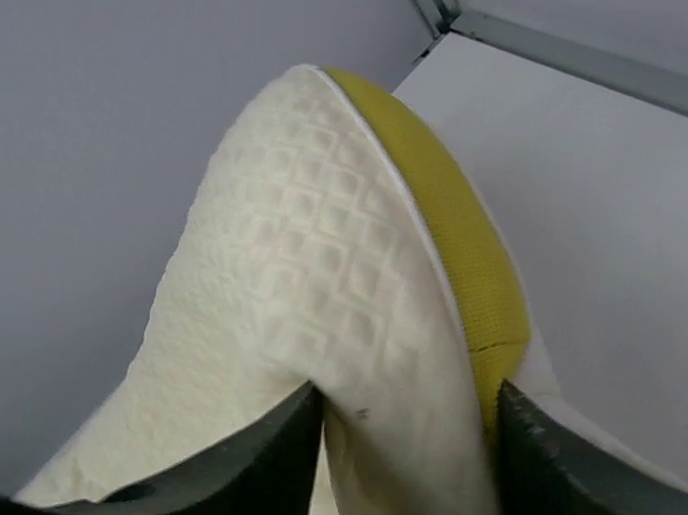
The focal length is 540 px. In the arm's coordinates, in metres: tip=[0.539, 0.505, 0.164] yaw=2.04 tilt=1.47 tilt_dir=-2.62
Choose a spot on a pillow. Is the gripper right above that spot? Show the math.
Pillow: pixel (297, 301)
Spot straight below the gripper: (406, 392)
Offset right in the picture ≈ -0.016 m
Offset up in the picture ≈ 0.018 m
Picture right, in the arm's axes = (cos(yaw), sin(yaw)) = (cos(2.04), sin(2.04)) = (-0.452, 0.892)
Picture up, in the arm's axes = (-sin(yaw), cos(yaw)) = (-0.892, -0.452)
Move = offset right * picture right + offset up * picture up = -0.016 * (-0.452, 0.892) + 0.018 * (-0.892, -0.452) = (-0.009, -0.022) m
New position = tip + move = (0.539, 0.505) + (-0.009, -0.022) = (0.530, 0.483) m
Length of the move = sqrt((-0.009)^2 + (-0.022)^2) = 0.024 m
Lined up (within 0.02 m)? 0.024 >= 0.02, so no
